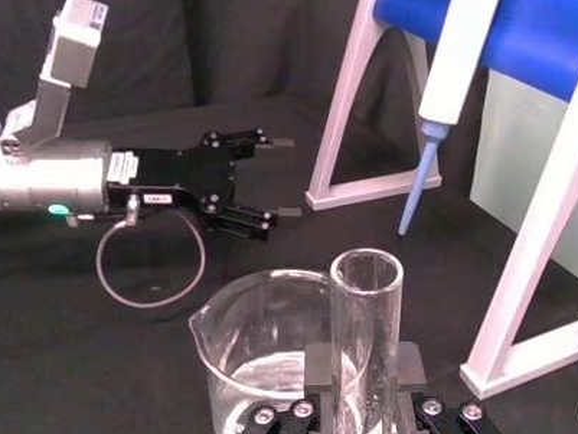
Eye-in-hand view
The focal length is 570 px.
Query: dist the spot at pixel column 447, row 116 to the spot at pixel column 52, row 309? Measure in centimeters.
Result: 35.8
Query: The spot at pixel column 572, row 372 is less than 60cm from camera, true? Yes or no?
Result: yes
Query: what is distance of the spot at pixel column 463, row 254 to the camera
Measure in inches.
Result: 22.2
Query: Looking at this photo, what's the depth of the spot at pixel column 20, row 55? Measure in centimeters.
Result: 76.9
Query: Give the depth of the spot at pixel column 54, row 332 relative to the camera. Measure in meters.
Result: 0.467
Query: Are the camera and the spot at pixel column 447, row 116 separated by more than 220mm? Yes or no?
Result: yes
